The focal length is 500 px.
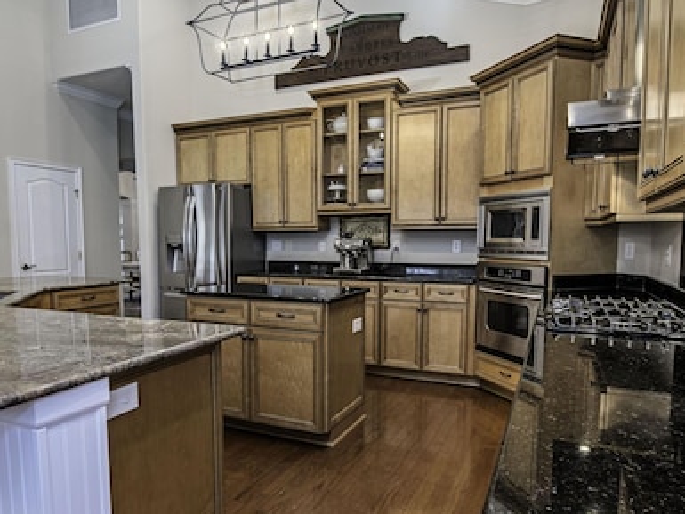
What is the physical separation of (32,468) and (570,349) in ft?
4.88

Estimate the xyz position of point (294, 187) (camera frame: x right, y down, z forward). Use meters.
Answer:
(-0.50, -0.69, 5.08)

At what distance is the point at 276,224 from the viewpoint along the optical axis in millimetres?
5177

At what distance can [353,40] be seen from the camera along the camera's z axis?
512 cm

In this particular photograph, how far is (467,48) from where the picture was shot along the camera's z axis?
4763mm

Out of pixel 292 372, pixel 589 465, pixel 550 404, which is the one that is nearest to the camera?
pixel 589 465

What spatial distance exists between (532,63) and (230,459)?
329 cm

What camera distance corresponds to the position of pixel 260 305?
3049 mm

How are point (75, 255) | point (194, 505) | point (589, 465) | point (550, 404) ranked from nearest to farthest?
point (589, 465) → point (550, 404) → point (194, 505) → point (75, 255)

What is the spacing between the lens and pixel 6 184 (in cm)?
499

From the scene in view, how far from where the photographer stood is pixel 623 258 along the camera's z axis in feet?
12.0

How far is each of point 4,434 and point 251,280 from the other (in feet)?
12.8

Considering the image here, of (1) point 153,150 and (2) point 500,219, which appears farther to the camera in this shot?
(1) point 153,150

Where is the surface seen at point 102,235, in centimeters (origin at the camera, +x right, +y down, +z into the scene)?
(-300, -26, 613)

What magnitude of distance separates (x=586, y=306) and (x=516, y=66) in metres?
2.23

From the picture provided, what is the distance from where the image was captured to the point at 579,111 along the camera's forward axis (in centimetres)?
196

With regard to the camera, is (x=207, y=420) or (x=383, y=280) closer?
(x=207, y=420)

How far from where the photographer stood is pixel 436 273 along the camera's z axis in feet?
15.9

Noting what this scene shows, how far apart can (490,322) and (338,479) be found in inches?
76.5

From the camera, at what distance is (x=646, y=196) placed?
5.57 ft

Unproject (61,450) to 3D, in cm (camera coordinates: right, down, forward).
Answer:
(-70, 48, 119)

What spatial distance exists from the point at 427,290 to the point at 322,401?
68.2 inches

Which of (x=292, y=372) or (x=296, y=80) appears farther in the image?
(x=296, y=80)
